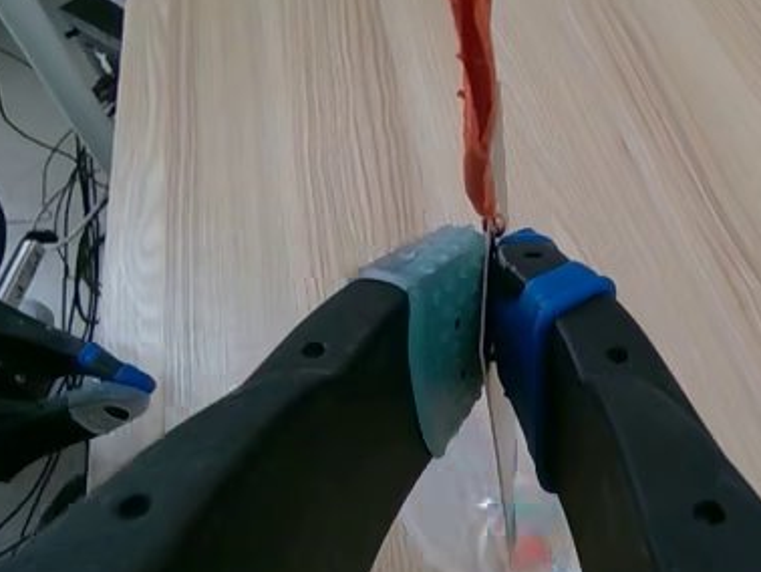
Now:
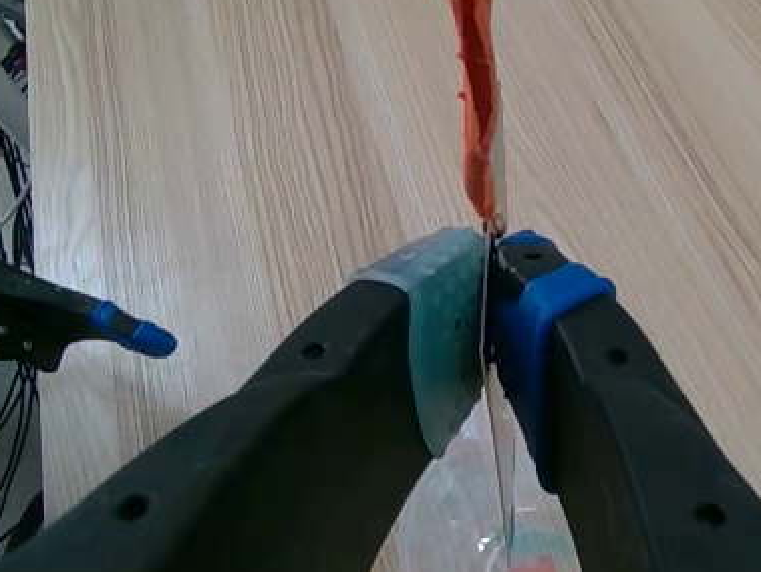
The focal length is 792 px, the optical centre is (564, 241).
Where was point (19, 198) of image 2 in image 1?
[87, 216]
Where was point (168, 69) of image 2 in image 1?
[240, 84]
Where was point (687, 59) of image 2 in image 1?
[708, 102]
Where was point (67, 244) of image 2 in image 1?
[136, 225]
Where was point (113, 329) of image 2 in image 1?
moved
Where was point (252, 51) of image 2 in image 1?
[316, 74]
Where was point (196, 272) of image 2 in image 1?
[246, 257]
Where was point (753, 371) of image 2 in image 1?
[748, 378]
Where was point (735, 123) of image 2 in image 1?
[749, 160]
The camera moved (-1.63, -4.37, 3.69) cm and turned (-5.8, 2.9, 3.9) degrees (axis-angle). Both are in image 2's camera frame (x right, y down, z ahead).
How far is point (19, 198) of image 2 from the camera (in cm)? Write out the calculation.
Match in image 1: (87, 216)
Lens distortion: too large to triangulate
Depth ≈ 115.8 cm
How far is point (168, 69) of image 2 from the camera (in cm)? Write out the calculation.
Match in image 1: (240, 84)
Lens distortion: small
Without the rotation = (240, 84) rotated by (5.8, -2.9, -3.9) degrees = (170, 19)
Shift in y = 19 - 69 = -50 px
Pixels from centre = 19 - 241 = -222 px
Depth = (focal length * move down - pixels from centre * move ahead) / shift = (792 * (-4.37) - (-222) * 3.69) / (-50) = (-3461.04 - (-819.18)) / (-50) = -2641.86 / (-50) = 52.8 cm
